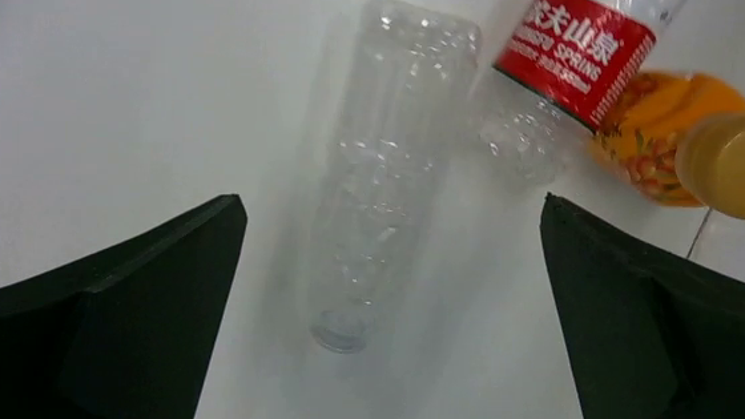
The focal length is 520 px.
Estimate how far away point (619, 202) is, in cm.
31.5
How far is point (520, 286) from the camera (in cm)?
32.5
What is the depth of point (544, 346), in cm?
33.5
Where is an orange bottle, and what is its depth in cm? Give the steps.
Location: (685, 139)
Edge pixels: (666, 205), (744, 99)
Apparent size = sqrt((744 - 666)^2 + (205 - 99)^2) = 132 px
True size: about 5.7 cm
Depth = focal length * true size / apparent size = 520 * 5.7 / 132 = 22.5 cm
